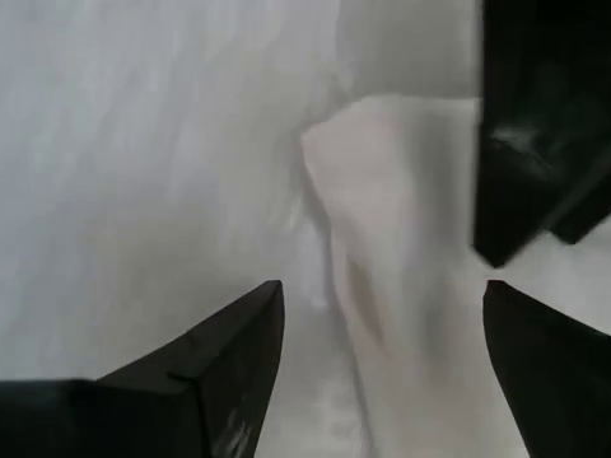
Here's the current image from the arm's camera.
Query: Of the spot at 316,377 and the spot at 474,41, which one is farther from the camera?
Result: spot at 474,41
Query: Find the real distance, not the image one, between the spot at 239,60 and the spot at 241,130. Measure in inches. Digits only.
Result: 1
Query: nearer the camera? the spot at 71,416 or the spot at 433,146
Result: spot at 71,416
